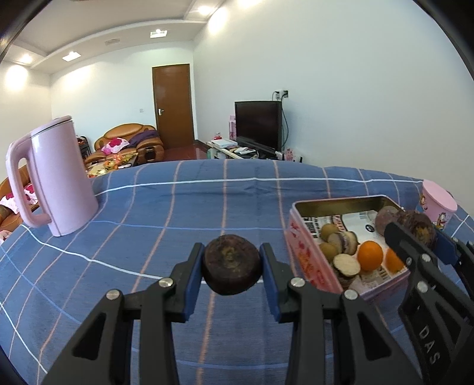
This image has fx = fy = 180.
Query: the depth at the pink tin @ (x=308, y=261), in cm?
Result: 17.1 centimetres
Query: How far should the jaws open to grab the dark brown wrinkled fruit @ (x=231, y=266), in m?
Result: 0.036 metres
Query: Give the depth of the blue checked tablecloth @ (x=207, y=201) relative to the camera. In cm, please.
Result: 29.4 centimetres
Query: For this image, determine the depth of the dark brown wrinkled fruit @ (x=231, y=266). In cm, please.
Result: 9.7 centimetres
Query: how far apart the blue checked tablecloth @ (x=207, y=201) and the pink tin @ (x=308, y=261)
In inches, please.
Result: 7.2 inches
